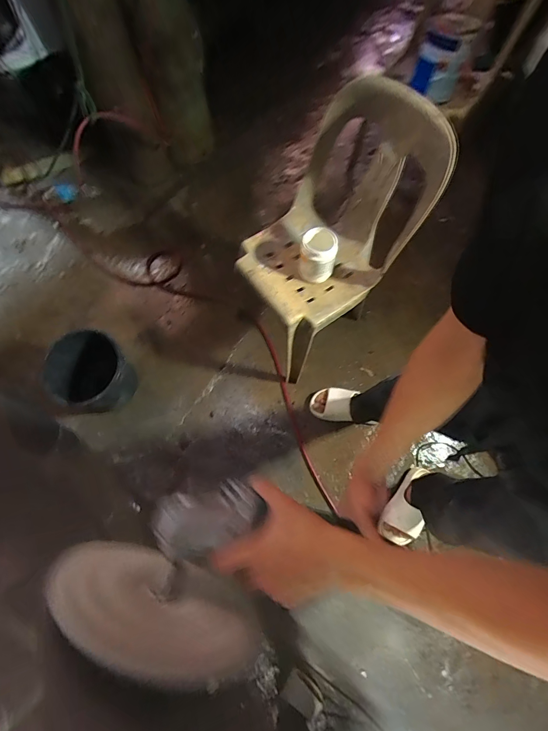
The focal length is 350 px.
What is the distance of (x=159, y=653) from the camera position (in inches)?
11.66

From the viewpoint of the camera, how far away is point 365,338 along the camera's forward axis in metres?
1.434

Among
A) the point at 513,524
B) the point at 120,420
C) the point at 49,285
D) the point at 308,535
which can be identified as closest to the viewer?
the point at 308,535

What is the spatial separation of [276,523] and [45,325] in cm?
157.0

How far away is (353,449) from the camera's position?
4.209 ft

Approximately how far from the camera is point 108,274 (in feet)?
5.208

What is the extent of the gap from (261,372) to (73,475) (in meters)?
0.747

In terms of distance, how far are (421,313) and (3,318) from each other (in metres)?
1.767

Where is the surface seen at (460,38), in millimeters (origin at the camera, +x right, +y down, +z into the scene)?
(620, -1086, 1147)

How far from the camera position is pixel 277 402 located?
52.32 inches

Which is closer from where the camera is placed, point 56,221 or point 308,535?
point 308,535

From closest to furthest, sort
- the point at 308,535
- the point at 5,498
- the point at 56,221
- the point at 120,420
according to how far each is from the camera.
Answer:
the point at 308,535 → the point at 5,498 → the point at 120,420 → the point at 56,221

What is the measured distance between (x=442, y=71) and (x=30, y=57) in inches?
59.50

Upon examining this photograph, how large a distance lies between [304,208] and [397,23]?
6.077ft

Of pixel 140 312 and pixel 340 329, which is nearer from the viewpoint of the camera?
pixel 340 329

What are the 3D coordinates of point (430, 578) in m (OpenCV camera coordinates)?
(0.134, 0.182, 0.296)

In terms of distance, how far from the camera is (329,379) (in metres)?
1.361

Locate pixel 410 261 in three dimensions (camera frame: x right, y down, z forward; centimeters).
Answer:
(58.6, -44.8, 148.4)

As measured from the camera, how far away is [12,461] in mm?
1087

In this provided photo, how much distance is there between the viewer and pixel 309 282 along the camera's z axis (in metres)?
1.073

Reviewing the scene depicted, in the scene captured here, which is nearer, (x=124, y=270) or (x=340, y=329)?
(x=340, y=329)

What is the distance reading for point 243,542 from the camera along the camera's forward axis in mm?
366

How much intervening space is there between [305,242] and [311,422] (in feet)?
2.130
